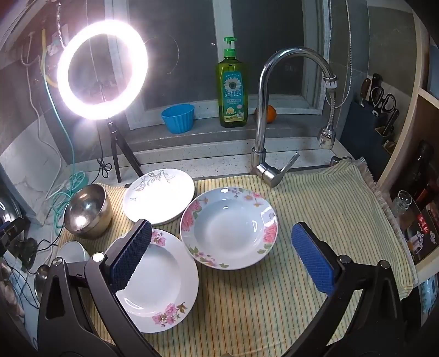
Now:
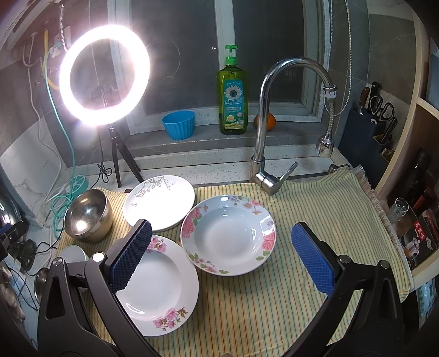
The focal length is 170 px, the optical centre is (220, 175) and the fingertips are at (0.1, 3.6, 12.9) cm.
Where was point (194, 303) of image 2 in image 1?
[194, 299]
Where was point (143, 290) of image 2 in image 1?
[142, 286]
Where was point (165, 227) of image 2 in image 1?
[164, 221]
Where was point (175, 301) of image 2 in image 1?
[175, 297]
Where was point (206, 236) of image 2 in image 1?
[207, 229]
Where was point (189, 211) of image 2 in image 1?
[189, 204]
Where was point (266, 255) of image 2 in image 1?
[268, 248]
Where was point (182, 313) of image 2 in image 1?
[182, 309]
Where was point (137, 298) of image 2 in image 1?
[136, 293]
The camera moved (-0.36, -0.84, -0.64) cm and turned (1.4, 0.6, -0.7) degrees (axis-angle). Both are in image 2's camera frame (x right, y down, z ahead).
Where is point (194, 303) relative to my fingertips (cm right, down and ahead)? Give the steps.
Same point in image 1: (194, 299)
Lens distortion: too large to triangulate
Depth by eye ≈ 20.6 cm
Right of the camera ≈ -4.0 cm
Down from the camera ≈ 20.1 cm
From the fingertips = (right, down, depth) − fingertips = (-4.0, 20.1, 20.6) − (0.1, 3.6, 12.9) = (-4.1, 16.5, 7.7) cm
Would closing now pinch that exact spot? no
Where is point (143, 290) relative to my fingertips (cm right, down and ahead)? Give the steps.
Same point in image 1: (142, 286)
Lens distortion: too large to triangulate
Depth by eye ≈ 23.2 cm
Right of the camera ≈ -14.0 cm
Down from the camera ≈ 21.1 cm
From the fingertips = (right, down, depth) − fingertips = (-14.0, 21.1, 23.2) − (0.1, 3.6, 12.9) = (-14.1, 17.5, 10.3) cm
Would closing now pinch that exact spot? no
